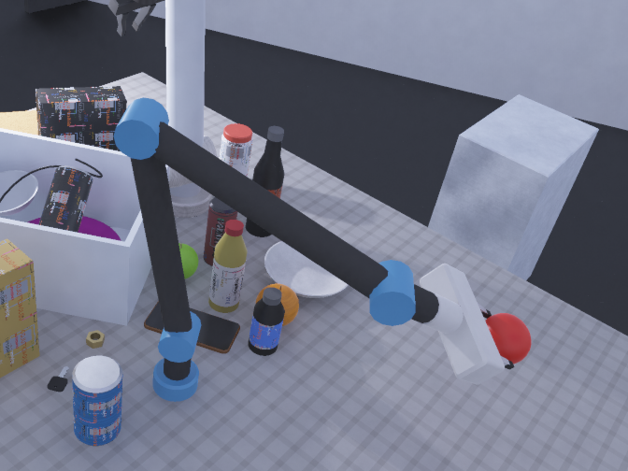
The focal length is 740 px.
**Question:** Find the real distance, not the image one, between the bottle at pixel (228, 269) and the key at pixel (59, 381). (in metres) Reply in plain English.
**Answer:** It comes to 0.32m.

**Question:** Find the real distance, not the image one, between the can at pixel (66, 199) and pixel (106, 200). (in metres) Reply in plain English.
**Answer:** It comes to 0.15m.

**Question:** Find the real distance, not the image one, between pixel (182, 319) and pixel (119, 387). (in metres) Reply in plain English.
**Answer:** It comes to 0.13m.

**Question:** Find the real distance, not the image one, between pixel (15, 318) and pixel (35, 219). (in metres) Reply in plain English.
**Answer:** It comes to 0.35m.

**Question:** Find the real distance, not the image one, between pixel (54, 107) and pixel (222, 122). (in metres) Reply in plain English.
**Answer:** It comes to 0.53m.

